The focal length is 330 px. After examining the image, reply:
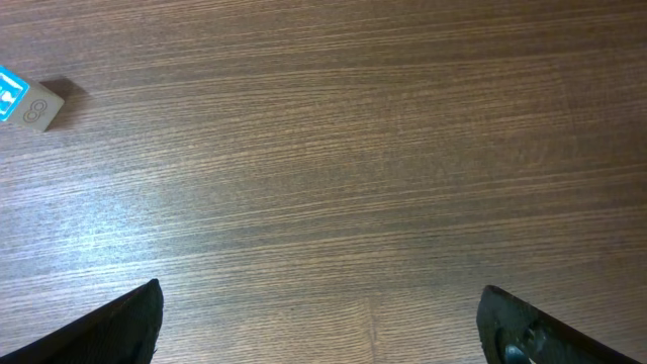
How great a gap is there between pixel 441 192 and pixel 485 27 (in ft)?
0.43

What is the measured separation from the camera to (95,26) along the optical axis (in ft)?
0.84

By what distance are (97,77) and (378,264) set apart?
0.26m

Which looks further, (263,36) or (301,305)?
(263,36)

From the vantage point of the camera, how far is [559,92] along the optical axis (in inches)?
9.50

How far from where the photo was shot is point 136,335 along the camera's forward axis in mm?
82

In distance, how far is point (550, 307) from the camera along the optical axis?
0.740 ft

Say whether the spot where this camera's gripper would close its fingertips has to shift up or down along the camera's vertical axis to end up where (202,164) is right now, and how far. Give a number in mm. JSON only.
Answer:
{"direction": "up", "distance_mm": 47}

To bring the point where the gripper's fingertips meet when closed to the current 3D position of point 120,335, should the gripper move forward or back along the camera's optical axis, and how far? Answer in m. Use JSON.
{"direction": "back", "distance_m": 0.019}

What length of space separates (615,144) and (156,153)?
13.28 inches

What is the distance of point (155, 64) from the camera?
0.825ft

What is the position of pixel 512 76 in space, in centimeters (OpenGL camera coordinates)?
(14.3, 7.8, -24.3)

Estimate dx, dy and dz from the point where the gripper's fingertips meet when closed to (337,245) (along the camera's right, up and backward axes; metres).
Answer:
(0.012, -0.011, -0.139)

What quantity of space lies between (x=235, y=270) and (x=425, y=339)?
14.1 cm

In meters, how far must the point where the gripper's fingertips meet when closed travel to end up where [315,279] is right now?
0.14

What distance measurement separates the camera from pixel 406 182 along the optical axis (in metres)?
0.24

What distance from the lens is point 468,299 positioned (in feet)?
0.75

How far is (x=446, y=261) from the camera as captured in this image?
0.757 ft

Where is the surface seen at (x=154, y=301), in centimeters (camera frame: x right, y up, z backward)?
(-4.6, -3.4, -9.1)

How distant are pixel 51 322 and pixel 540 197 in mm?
363

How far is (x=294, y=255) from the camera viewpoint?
0.23 meters

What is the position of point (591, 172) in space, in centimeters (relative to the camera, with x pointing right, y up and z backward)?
(19.6, 0.6, -23.4)

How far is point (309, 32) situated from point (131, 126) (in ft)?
0.50
